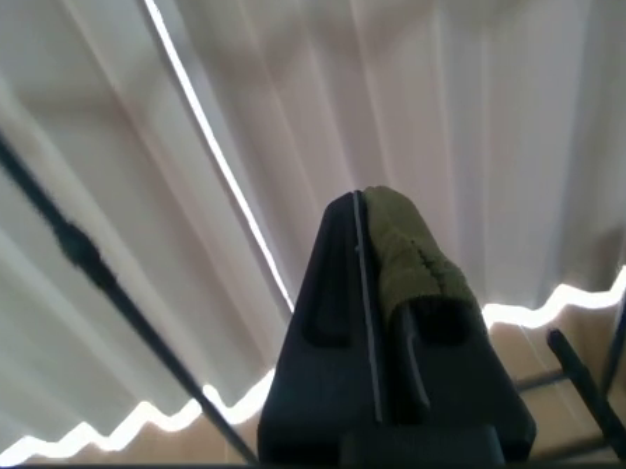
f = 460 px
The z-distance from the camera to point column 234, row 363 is 1.128 metres.
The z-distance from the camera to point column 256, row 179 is 0.787 metres.
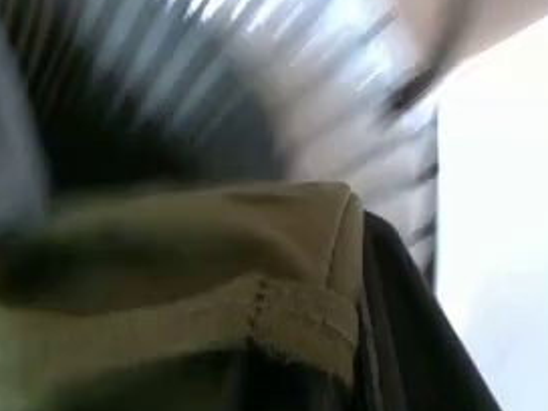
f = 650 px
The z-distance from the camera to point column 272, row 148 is 0.518 metres.
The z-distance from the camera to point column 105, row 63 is 0.601 metres.
